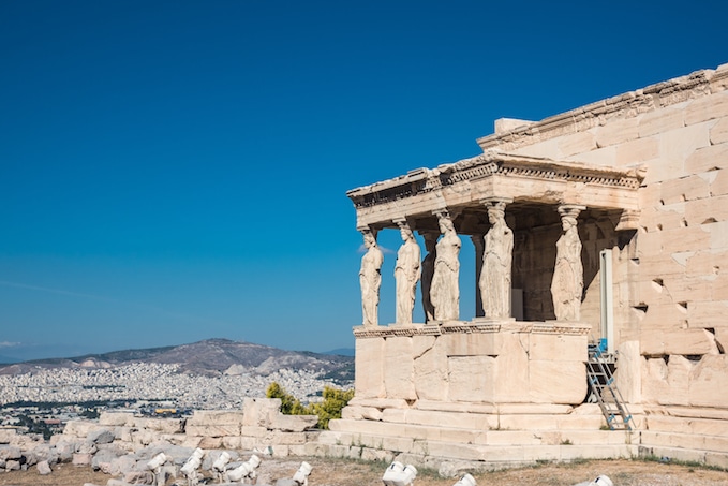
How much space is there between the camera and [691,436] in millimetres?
16145

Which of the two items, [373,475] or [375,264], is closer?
[373,475]

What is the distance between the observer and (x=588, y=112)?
61.7 feet

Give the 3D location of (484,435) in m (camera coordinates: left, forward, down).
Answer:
(-1.74, 16.21, 2.78)

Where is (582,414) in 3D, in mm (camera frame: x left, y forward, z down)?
(-3348, 17097, 2626)

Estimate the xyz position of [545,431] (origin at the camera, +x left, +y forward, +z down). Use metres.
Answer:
(-2.68, 16.54, 2.79)

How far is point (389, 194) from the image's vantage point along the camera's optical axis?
19.8m

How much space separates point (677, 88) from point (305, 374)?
47221 millimetres

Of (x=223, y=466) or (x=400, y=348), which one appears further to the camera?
(x=400, y=348)

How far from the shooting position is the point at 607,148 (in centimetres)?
1848

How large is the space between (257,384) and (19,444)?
3358cm

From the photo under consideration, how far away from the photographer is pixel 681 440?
16.3 meters

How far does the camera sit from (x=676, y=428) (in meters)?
16.6

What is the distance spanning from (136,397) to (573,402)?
3937 cm

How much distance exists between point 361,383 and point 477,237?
3573 mm

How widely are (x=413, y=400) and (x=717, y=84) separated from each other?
7.05m

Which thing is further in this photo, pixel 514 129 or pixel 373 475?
pixel 514 129

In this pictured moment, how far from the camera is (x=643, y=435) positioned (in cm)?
1686

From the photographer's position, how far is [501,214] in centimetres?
1724

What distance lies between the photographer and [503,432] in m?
16.3

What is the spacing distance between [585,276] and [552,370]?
2262mm
